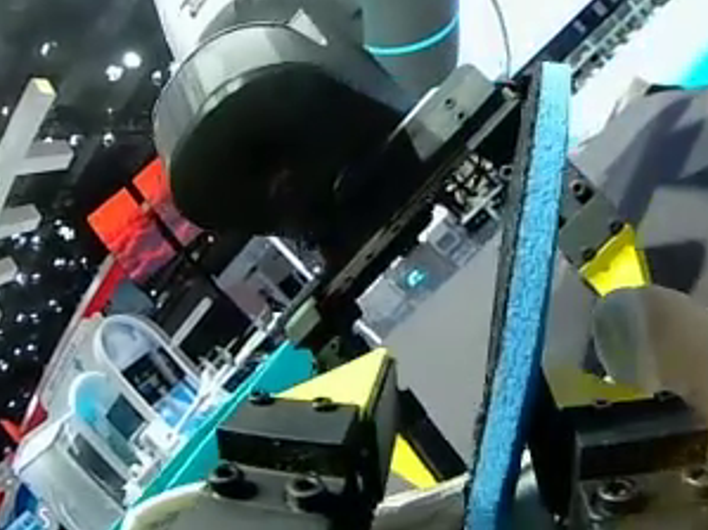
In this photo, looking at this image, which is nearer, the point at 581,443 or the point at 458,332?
the point at 581,443

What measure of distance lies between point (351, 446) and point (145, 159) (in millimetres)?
7412

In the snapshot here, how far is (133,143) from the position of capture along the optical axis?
6.36 meters

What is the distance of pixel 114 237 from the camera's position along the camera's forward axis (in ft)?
21.40

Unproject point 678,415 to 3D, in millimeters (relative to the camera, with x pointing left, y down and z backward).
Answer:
(-52, 28, -69)

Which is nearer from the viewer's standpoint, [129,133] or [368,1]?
[368,1]

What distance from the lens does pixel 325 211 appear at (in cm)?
18.8

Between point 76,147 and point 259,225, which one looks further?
point 76,147

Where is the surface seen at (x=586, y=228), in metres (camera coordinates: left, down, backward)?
(-0.067, -0.010, -0.135)

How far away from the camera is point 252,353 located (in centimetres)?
578.6

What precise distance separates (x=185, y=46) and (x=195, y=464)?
34.1 cm

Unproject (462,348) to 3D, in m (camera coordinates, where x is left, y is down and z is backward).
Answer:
(-0.118, 0.096, -0.551)

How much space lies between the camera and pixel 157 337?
5.70 m

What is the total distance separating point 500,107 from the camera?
5.96 inches

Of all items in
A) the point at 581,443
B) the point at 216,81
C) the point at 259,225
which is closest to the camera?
the point at 581,443

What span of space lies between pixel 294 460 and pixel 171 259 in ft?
22.97

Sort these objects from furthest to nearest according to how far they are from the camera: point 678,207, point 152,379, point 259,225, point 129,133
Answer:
point 129,133
point 152,379
point 678,207
point 259,225

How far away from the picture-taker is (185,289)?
258.37 inches

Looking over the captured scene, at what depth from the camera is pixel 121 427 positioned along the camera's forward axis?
17.016ft

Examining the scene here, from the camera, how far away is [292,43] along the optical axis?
0.463 feet

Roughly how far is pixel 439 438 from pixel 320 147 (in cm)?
11.3

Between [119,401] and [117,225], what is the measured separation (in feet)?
8.17

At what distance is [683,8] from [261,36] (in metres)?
2.44
